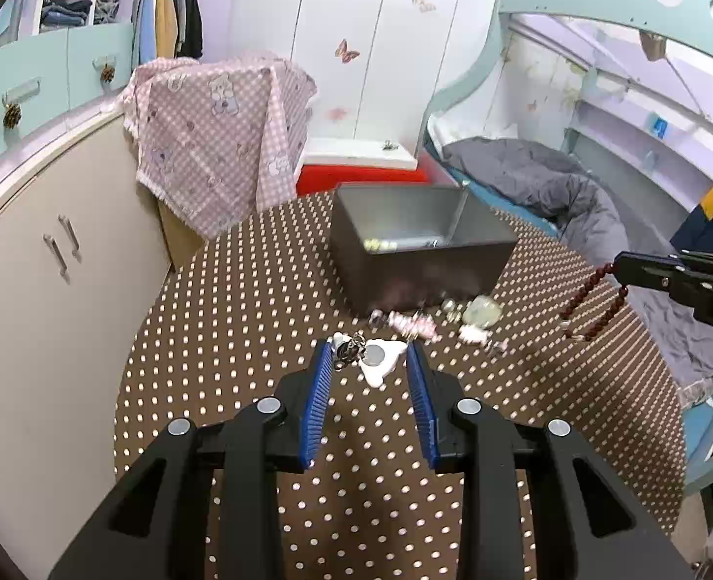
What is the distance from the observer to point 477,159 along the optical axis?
48.63 inches

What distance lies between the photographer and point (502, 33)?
3.568 feet

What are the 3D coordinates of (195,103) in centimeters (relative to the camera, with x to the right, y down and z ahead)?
(-47.4, -52.9, 66.5)

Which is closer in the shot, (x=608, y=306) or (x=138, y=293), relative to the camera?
(x=608, y=306)

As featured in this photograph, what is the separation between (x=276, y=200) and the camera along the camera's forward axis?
2.770 ft

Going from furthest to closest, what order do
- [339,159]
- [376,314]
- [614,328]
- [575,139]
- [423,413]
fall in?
[575,139] → [339,159] → [614,328] → [376,314] → [423,413]

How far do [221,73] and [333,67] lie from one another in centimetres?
83.0

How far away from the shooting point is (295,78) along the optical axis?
98.4 centimetres

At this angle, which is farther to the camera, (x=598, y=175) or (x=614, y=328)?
(x=598, y=175)

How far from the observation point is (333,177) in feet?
4.34

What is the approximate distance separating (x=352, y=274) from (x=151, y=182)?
0.91m

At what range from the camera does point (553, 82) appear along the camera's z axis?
1303mm

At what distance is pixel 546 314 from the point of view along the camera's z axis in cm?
26.3

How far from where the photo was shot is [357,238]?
0.20 meters

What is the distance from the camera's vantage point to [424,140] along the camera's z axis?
1.52 meters

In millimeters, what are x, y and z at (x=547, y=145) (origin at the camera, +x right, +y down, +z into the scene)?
(1327, -995, 1633)

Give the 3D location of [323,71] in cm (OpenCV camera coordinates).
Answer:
(-17.7, -108.9, 123.0)

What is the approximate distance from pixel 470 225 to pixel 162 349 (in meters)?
0.30

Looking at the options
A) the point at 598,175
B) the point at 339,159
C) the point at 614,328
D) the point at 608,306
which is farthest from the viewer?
the point at 598,175

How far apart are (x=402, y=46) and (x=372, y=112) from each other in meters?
0.41

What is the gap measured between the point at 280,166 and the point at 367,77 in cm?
92.3

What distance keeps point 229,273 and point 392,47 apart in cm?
155.0
